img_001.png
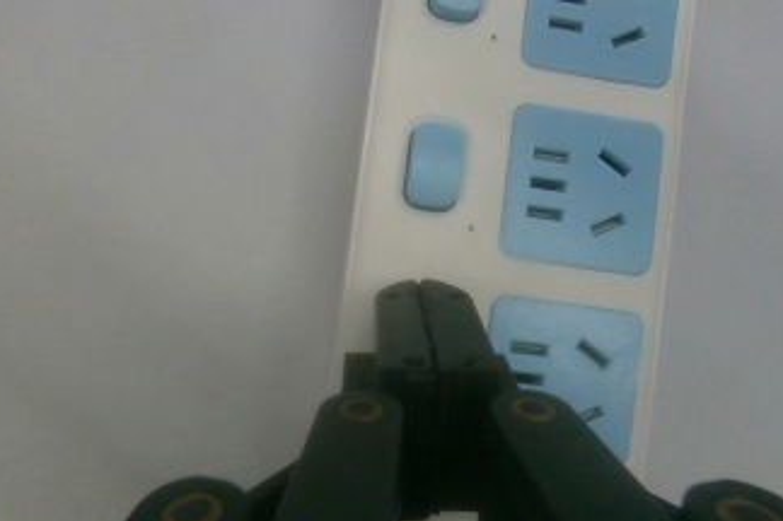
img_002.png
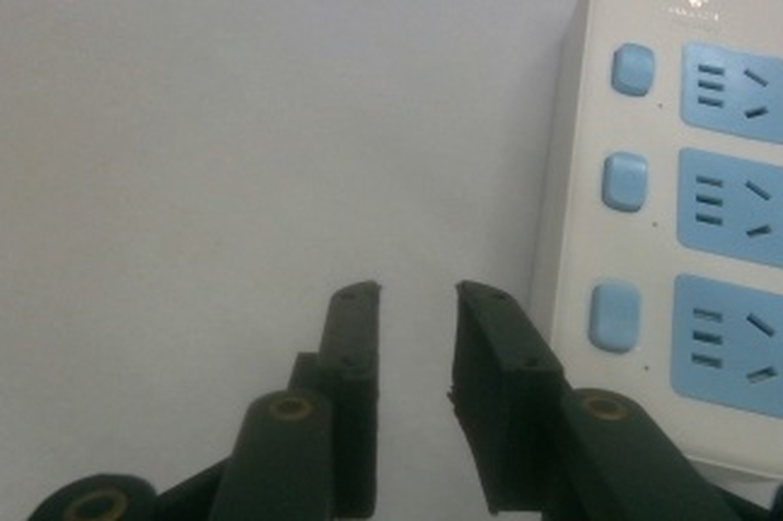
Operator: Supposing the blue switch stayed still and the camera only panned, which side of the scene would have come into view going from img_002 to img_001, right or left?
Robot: Right
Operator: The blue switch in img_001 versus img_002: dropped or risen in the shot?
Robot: Dropped
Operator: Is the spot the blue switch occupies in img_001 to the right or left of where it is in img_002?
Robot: Left
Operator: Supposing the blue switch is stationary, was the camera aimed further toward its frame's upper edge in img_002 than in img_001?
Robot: No
